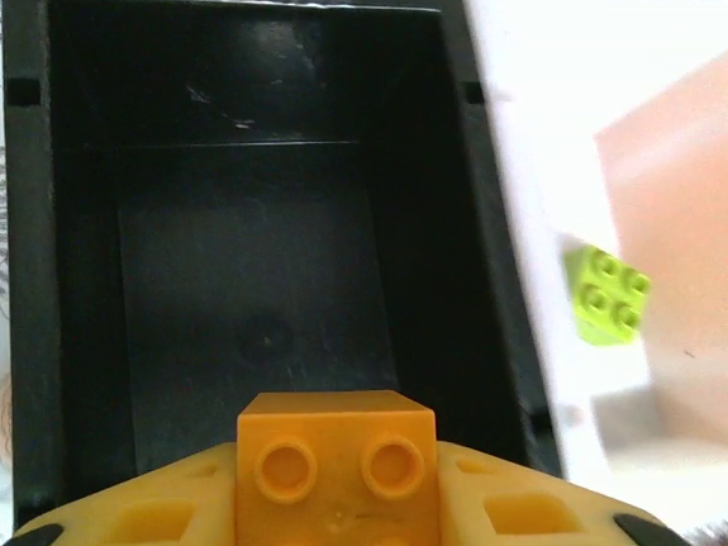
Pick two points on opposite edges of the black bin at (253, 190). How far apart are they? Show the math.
Real size ≈ 11.6 cm
Opposite edges: (11, 252), (501, 205)
Apparent size = √((501 − 11)² + (252 − 205)²) = 492 px
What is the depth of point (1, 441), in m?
0.162
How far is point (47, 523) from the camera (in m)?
0.064
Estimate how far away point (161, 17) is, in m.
0.128
